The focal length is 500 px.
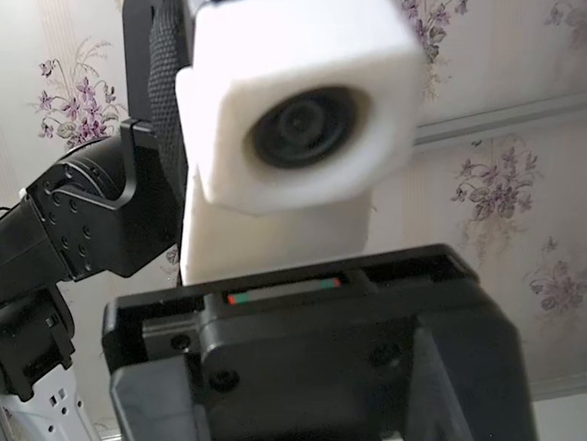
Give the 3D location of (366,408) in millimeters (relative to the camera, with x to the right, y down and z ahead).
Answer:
(18, 48, 149)

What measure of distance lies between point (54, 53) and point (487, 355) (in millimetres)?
606

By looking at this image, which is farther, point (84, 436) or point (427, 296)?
point (84, 436)

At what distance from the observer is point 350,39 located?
0.08 metres

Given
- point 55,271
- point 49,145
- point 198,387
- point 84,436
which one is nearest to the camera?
point 198,387

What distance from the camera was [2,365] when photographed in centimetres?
37.0

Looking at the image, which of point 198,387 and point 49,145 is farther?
point 49,145

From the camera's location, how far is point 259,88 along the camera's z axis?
82mm

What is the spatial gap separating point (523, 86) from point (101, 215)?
0.67 metres

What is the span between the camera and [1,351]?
36.9 centimetres

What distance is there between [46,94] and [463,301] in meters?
0.60

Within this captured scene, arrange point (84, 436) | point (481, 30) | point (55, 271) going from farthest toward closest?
point (481, 30)
point (84, 436)
point (55, 271)

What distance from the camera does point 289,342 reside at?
0.13m

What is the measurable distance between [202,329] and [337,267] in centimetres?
4.4

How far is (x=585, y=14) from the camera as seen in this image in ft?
2.49

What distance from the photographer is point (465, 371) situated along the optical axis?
0.431ft

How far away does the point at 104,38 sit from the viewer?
1.959ft

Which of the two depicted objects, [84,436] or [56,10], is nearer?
[84,436]

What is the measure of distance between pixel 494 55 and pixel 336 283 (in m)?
0.68

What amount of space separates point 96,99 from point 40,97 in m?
0.07

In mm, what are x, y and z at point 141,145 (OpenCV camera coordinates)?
(-73, -34, 235)

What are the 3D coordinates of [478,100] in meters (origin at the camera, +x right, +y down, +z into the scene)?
(0.226, -0.146, 0.767)

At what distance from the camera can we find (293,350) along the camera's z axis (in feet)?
0.43
